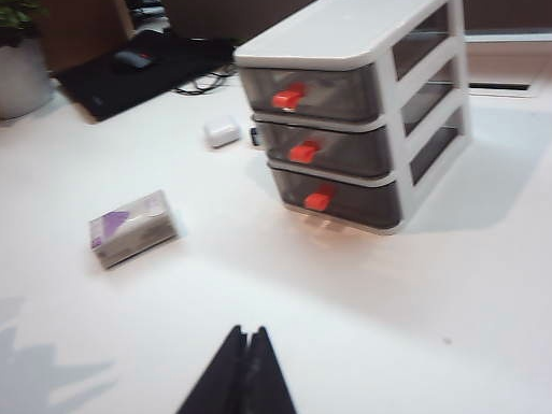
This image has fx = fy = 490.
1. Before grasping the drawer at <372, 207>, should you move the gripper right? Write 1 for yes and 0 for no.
1
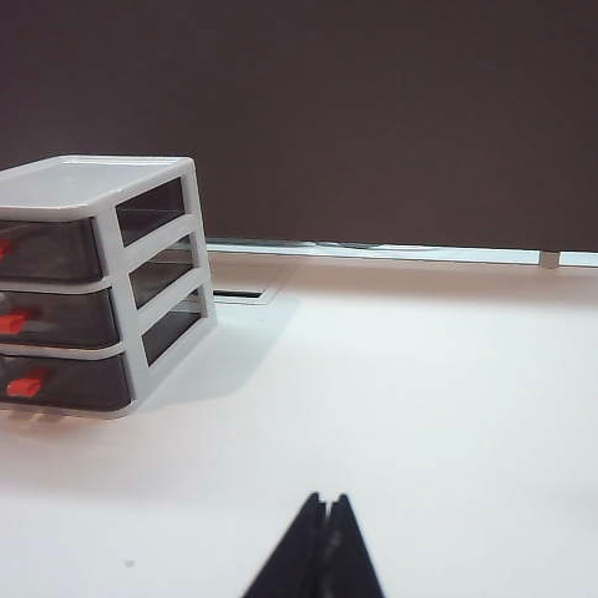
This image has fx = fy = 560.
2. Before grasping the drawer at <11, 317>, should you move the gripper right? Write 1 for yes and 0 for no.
0
